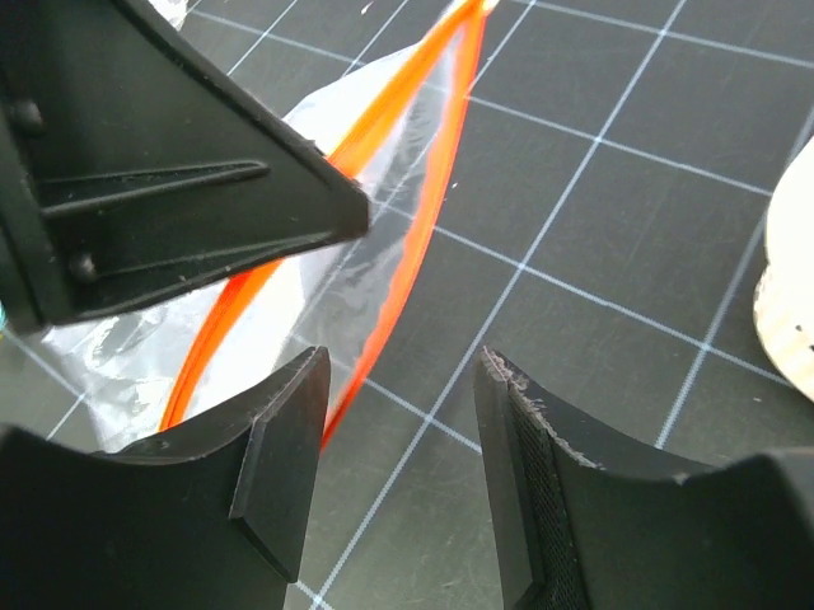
| tool tip to the bag located at (x=154, y=367) along axis (mm) | 92 |
| the bag located at (x=154, y=367) lateral side | left |
